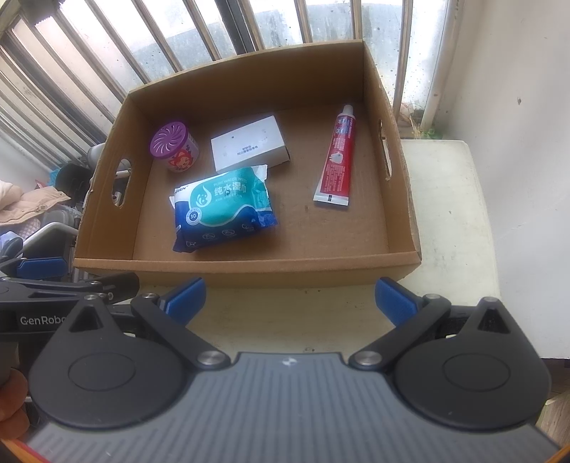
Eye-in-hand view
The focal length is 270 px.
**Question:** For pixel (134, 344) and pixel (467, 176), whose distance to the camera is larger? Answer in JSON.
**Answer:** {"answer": "pixel (467, 176)"}

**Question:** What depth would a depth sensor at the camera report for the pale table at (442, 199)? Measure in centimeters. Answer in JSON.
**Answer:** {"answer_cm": 32.4}

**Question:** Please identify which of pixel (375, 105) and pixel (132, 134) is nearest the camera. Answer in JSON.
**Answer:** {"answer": "pixel (375, 105)"}

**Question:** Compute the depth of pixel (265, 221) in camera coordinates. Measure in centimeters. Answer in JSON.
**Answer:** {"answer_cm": 30.0}

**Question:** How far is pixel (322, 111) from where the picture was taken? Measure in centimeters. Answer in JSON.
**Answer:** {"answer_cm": 38.8}

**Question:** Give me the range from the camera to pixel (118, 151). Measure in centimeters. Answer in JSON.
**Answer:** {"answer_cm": 33.3}

